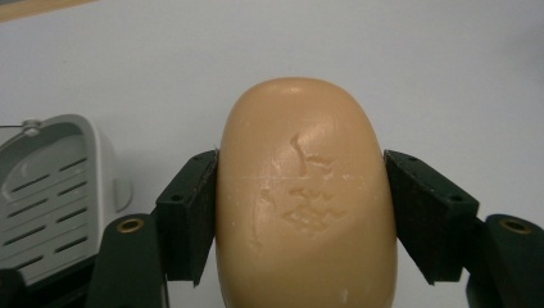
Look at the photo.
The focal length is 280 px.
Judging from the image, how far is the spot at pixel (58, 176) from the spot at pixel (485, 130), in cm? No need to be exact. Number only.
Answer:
32
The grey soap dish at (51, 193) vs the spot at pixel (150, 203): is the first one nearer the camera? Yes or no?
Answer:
yes
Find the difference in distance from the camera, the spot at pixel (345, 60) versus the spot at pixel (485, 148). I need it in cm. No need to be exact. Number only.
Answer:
5
